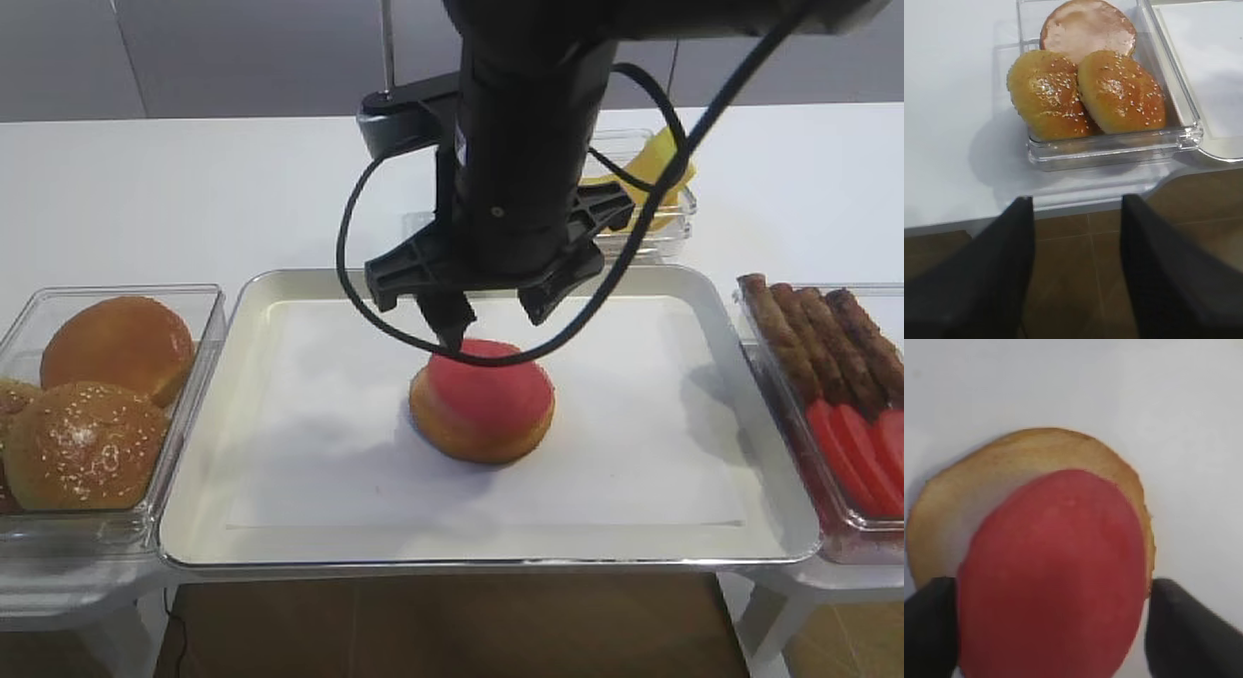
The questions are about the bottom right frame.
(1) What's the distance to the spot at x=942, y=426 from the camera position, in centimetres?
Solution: 19 cm.
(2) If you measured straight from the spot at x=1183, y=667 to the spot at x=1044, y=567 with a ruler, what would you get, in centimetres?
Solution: 4 cm.
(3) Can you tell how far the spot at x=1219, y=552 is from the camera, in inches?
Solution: 8 in.
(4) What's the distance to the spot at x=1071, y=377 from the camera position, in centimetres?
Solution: 19 cm.
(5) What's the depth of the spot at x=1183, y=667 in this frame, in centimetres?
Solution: 10 cm.
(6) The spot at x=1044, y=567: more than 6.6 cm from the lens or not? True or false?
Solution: True.
